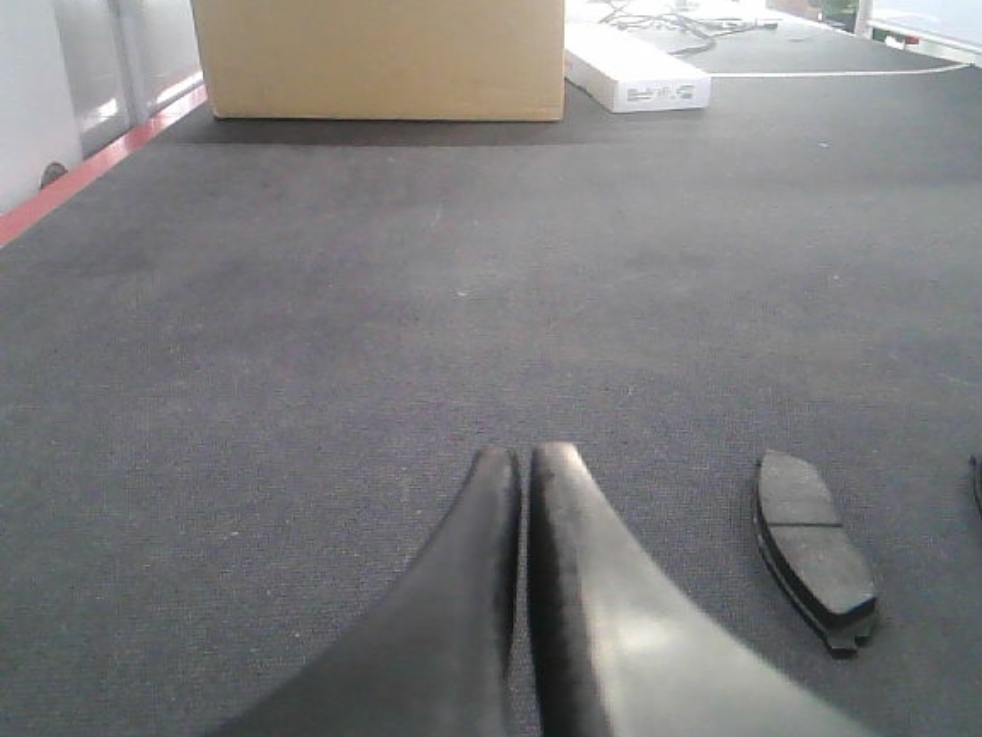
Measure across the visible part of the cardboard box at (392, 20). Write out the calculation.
True span ≈ 45.1 cm
Edges: (195, 20), (561, 20)
Span in pixels = 561 - 195 = 366 px
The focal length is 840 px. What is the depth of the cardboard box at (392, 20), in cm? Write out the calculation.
Depth = focal length × true span / span in pixels = 840 × 45.1 / 366 = 103.5 cm
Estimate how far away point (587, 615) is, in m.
0.079
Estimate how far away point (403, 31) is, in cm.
105.9
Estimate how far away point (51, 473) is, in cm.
41.1
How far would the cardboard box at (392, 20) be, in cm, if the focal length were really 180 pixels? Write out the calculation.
Depth = focal length × true span / span in pixels = 180 × 45.1 / 366 = 22.2 cm
